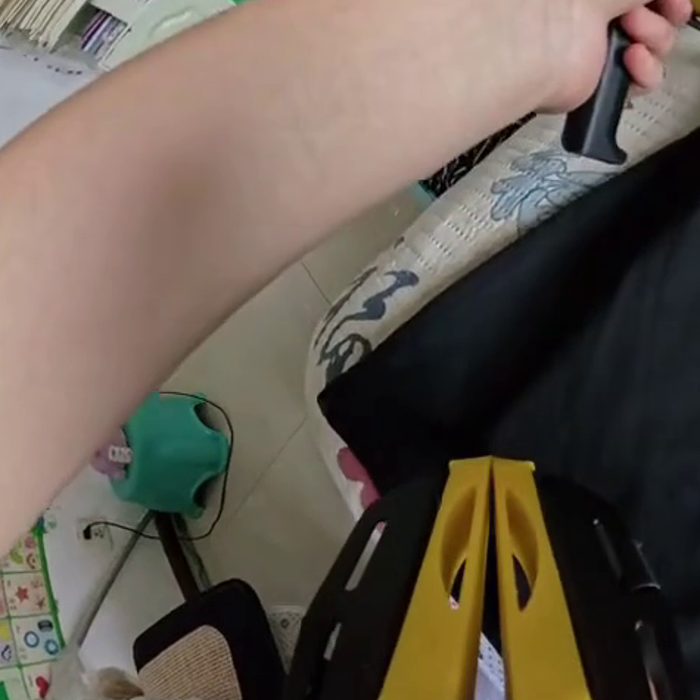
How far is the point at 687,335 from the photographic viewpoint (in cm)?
11.0

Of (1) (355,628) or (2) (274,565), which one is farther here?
(2) (274,565)

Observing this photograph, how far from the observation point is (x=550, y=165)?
20.7 cm

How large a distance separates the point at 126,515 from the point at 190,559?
0.284 m

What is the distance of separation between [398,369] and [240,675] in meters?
0.454

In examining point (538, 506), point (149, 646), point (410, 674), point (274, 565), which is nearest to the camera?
point (410, 674)

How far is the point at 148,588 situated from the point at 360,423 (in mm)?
1384

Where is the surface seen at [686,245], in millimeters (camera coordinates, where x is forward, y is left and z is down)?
(118, -114, -47)

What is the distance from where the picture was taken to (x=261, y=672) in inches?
15.72

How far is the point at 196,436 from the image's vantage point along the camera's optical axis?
1249 millimetres

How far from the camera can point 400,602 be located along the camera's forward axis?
0.068 metres

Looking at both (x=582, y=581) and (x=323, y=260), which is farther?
(x=323, y=260)

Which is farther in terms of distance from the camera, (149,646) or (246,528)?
(246,528)

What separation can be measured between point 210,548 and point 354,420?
1.302m

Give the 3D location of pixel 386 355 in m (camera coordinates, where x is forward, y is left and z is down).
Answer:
(0.205, -0.017, 0.003)

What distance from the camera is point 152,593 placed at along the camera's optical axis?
3.851 ft

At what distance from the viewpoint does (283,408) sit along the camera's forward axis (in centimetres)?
117.6

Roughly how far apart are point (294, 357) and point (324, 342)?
0.910 metres

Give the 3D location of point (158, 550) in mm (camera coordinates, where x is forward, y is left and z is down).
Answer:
(1280, 693, 609)

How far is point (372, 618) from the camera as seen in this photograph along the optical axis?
0.065 m

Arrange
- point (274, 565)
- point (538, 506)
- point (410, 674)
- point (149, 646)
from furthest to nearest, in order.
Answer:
point (274, 565), point (149, 646), point (538, 506), point (410, 674)

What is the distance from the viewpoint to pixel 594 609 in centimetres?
5.4

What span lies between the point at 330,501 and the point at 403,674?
3.368 feet
